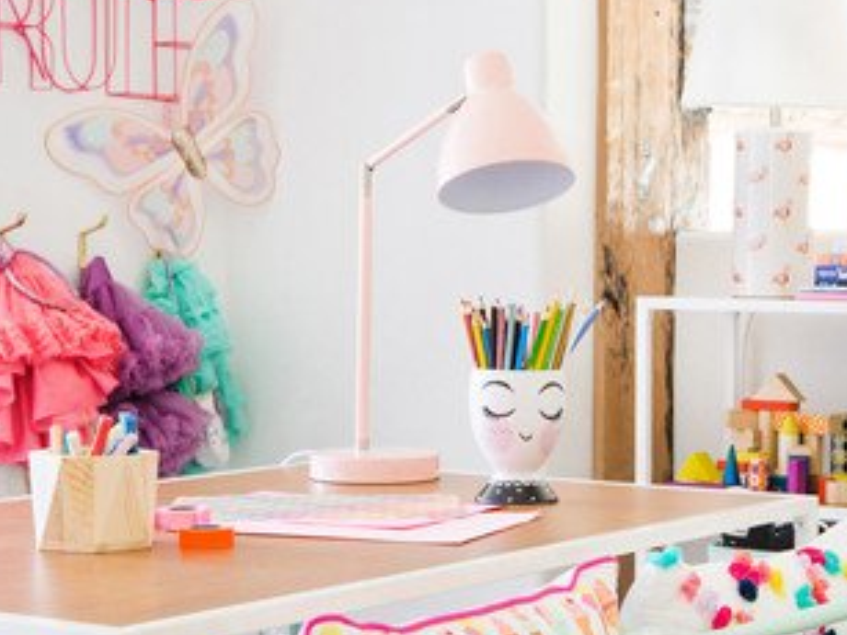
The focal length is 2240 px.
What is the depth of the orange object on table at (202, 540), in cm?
215.4
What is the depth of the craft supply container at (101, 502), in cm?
210.5
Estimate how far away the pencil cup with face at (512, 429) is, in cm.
256.1
